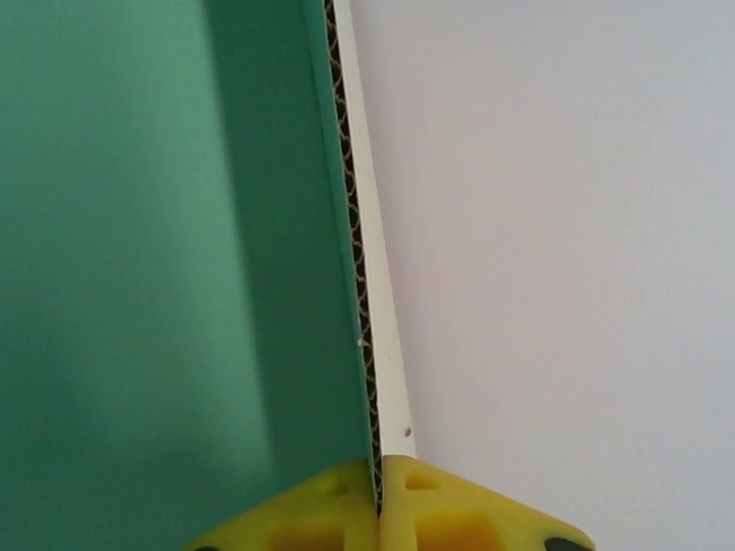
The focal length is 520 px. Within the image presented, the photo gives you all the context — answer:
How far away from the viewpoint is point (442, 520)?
0.234 feet

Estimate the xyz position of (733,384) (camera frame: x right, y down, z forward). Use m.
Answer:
(0.252, 0.075, 0.352)

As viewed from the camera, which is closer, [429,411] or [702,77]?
[702,77]

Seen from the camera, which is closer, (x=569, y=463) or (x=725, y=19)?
(x=725, y=19)

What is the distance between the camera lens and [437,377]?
0.424 metres

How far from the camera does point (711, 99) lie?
34.0 cm

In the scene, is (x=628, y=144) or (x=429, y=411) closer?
(x=628, y=144)

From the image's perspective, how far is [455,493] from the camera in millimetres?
75

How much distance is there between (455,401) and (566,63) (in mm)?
268

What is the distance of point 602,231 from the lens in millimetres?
370

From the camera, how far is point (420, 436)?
434 mm

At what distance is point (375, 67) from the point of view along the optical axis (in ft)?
1.357

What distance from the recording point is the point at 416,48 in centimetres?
40.1

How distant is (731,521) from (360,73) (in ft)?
1.421

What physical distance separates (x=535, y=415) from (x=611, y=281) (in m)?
0.118

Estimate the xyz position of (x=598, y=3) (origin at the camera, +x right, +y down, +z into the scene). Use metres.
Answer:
(0.159, -0.187, 0.356)

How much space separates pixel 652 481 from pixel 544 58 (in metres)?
0.320

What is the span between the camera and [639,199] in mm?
360

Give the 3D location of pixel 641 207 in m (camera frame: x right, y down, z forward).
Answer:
(0.192, -0.047, 0.360)

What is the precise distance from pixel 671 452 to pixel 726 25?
0.958 feet

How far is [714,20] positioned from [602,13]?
6.8cm
